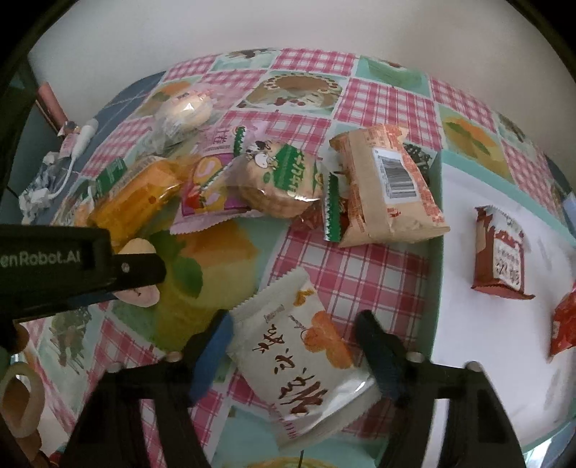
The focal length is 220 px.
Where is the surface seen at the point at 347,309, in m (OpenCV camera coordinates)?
(0.033, 0.033, 0.125)

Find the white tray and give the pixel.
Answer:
(486, 342)

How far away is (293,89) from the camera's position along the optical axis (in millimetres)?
223

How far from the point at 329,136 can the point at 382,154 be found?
0.274ft

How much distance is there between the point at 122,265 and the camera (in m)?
0.09

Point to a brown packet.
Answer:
(500,256)

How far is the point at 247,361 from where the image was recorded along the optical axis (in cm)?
10.2

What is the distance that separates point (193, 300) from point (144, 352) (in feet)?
0.19

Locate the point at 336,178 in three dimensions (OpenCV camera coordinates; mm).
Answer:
(31, -52, 145)

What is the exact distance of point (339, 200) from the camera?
0.13 meters

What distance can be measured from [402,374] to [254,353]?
7.1 cm

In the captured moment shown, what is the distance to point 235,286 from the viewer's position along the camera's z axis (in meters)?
0.14

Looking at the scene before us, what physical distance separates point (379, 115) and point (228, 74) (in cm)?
25.0

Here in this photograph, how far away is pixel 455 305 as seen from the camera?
116 millimetres

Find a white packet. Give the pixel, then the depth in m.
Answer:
(306, 364), 0.094 m

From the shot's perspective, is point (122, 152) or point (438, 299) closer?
point (438, 299)

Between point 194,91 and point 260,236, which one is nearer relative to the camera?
point 260,236

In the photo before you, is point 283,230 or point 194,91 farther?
point 194,91

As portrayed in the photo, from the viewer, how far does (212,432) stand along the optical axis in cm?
9.8

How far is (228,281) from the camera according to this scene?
5.36 inches

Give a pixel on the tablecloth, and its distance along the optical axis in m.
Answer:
[360, 270], 0.133 m
